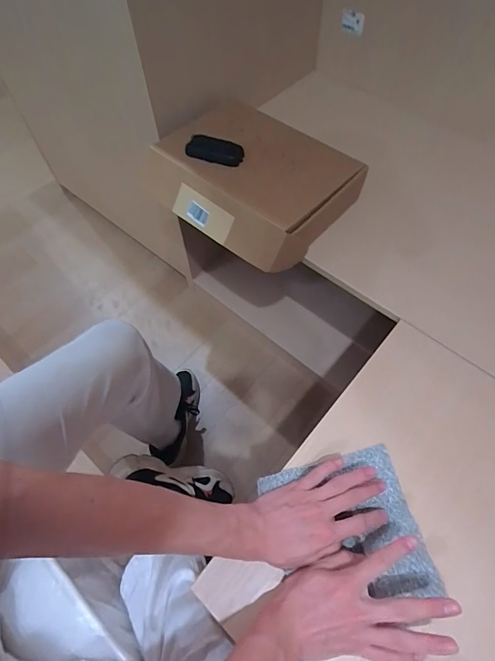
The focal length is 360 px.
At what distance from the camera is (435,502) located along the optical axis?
1.585 ft

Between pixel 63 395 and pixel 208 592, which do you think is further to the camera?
pixel 63 395

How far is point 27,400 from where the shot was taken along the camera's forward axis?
497 mm

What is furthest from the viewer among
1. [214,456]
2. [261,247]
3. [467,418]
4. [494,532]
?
[214,456]

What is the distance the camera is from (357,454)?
50.6cm

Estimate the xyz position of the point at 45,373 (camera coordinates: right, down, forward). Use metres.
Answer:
(-0.288, 0.062, 0.514)

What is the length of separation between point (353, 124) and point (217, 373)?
0.91 metres

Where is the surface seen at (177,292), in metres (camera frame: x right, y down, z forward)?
(-0.242, -0.129, 1.237)

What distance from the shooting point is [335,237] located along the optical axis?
4.076ft

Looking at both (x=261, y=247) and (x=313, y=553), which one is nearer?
(x=313, y=553)

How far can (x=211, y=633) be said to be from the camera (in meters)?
0.43

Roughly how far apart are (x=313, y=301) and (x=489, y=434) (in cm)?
71.4

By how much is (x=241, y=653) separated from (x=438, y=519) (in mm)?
295

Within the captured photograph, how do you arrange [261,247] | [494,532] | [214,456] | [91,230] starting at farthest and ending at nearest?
[91,230], [214,456], [261,247], [494,532]

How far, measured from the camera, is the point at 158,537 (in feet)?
1.14

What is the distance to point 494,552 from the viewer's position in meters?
0.45

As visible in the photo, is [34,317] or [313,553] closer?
[313,553]

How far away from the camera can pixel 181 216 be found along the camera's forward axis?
716 millimetres

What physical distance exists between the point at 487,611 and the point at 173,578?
15.27 inches

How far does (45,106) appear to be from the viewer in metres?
1.03

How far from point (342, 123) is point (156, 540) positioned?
49.05 inches

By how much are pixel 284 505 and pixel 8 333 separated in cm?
112.0

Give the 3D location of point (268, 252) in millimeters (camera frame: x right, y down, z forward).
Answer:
(38, -141, 652)
